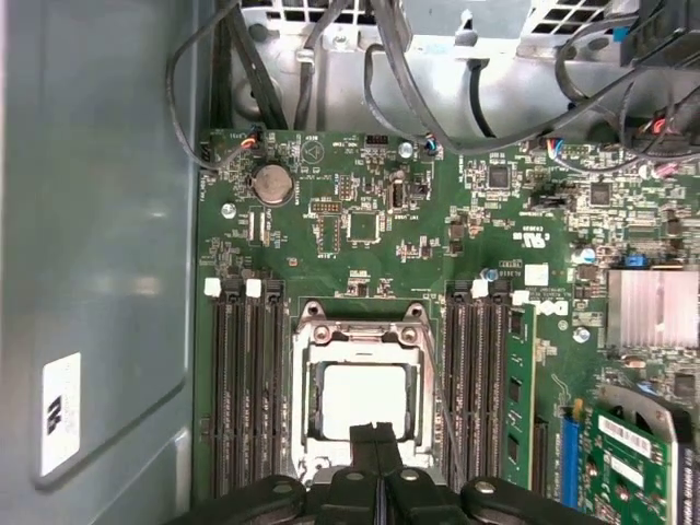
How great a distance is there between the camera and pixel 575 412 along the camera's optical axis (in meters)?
0.23

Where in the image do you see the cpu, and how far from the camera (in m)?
(359, 400), 0.226 m

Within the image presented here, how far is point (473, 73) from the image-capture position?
0.791 ft

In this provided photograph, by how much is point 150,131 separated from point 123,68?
0.03m

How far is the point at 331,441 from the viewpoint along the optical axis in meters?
0.23

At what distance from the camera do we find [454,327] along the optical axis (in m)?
0.23

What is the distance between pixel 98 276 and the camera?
5.45 inches

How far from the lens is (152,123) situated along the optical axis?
0.18 m

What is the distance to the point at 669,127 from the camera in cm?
23.4

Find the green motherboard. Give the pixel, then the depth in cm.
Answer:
(361,231), 23.5 cm

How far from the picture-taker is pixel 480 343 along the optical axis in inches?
9.25

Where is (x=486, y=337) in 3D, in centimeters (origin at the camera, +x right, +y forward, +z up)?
(7.4, 23.2, -3.8)

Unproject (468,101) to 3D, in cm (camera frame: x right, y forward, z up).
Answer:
(6.9, 24.8, 9.5)

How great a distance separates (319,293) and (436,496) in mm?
145

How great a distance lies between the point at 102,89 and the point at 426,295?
0.565ft

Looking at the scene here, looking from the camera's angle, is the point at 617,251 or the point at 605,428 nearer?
the point at 605,428

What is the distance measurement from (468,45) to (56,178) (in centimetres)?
14.1

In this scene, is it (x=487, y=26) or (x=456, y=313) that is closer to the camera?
(x=487, y=26)

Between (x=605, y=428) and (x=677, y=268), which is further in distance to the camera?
(x=677, y=268)
